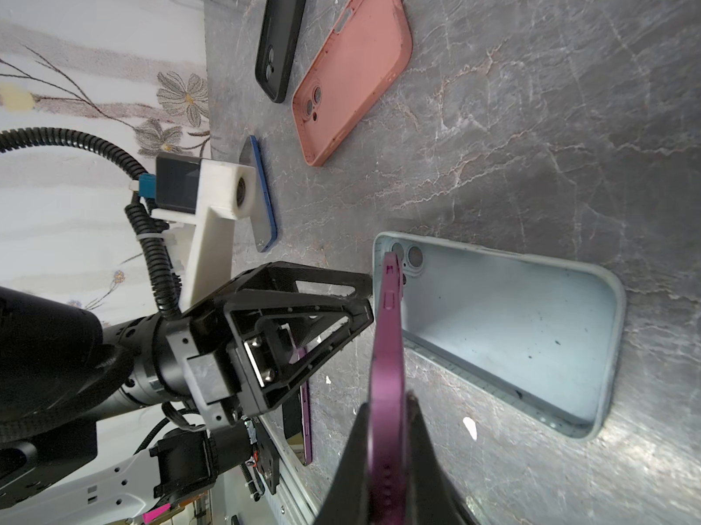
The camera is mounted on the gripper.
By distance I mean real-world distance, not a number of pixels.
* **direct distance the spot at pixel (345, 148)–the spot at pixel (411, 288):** 0.131 metres.
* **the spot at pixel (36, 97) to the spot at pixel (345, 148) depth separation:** 0.317 metres.
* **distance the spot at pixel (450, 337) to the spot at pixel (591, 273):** 0.087 metres.
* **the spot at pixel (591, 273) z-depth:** 0.116 metres.
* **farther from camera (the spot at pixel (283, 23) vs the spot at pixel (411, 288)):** The spot at pixel (283, 23).
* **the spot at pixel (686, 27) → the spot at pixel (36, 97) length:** 0.834 metres.
